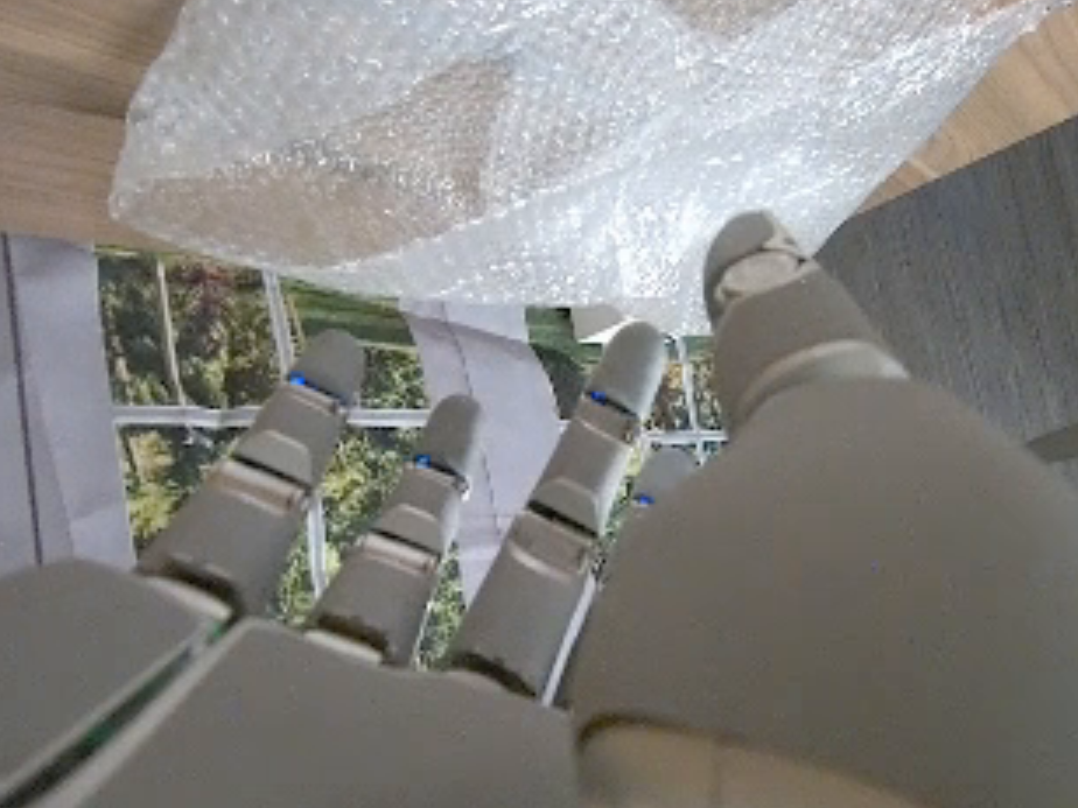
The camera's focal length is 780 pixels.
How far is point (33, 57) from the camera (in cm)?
32.3
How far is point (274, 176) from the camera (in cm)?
39.6
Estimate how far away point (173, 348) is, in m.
0.505
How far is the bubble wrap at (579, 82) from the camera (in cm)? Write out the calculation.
Real size ≈ 40.6 cm
Opposite edges: (145, 82), (974, 82)
Size in pixels = 974 - 145 = 829 px
Distance = focal length · real size / size in pixels = 780 · 40.6 / 829 = 38.2 cm
